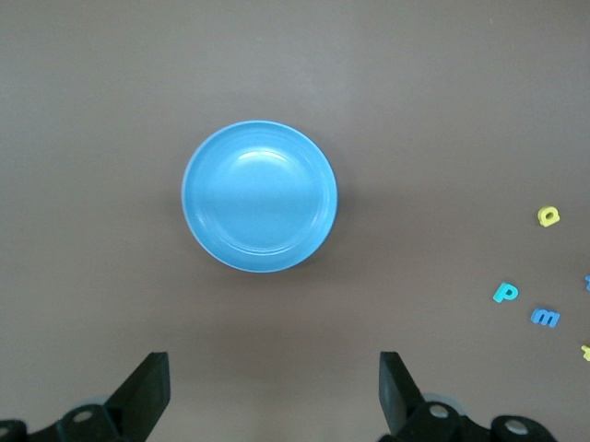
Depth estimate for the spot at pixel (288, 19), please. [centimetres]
42.8 centimetres.
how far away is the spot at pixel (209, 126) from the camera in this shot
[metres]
0.456 metres.
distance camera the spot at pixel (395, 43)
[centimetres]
43.8 centimetres.
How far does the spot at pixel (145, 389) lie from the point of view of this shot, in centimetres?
12.6 centimetres.
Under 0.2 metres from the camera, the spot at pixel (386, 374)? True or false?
True.
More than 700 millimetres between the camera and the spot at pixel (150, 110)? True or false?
False.
